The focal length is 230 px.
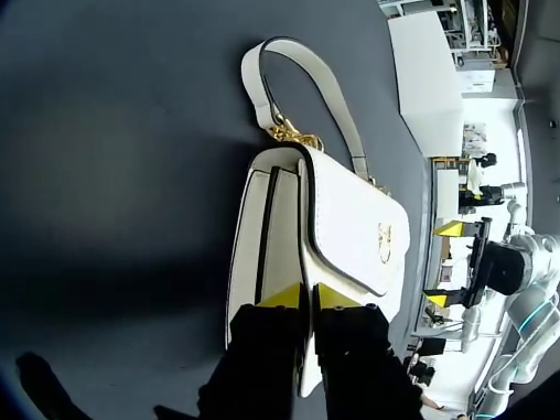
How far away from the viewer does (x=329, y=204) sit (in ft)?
0.391

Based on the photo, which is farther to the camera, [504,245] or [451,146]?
[451,146]

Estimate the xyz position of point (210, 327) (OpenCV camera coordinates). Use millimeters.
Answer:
(-44, 72, 125)

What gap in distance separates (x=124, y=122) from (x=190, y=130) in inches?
1.49

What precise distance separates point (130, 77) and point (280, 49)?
0.118 meters

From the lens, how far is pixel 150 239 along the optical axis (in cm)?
10.1

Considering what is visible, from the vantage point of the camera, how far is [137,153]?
9.4 cm

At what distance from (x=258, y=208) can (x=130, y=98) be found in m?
0.094

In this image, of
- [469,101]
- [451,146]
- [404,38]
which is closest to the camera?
[404,38]

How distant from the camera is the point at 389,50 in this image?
1.387 feet

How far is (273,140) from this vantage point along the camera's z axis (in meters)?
0.161

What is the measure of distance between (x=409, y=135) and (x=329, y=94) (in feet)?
1.447

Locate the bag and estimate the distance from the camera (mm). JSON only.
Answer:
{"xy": [342, 239], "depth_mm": 124}

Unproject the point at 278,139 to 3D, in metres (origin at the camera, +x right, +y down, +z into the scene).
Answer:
(-0.002, -0.049, 0.158)

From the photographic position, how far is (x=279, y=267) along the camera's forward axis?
0.123 m

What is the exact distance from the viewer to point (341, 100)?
0.685ft

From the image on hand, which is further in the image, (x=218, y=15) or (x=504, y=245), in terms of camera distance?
(x=504, y=245)

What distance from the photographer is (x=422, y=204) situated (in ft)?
2.316
